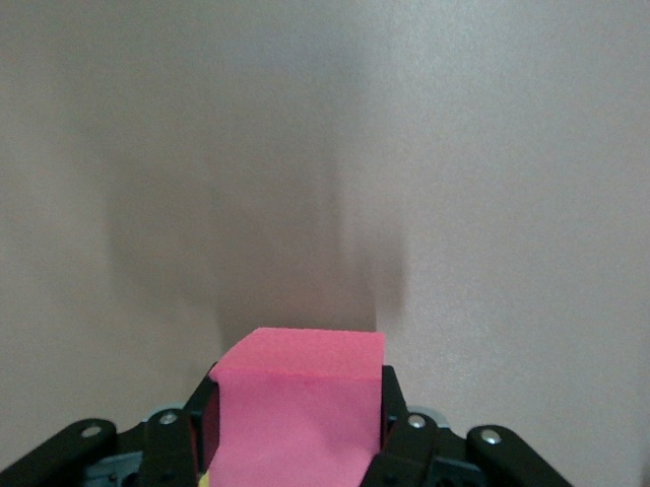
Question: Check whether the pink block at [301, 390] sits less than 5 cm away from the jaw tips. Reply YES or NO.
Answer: YES

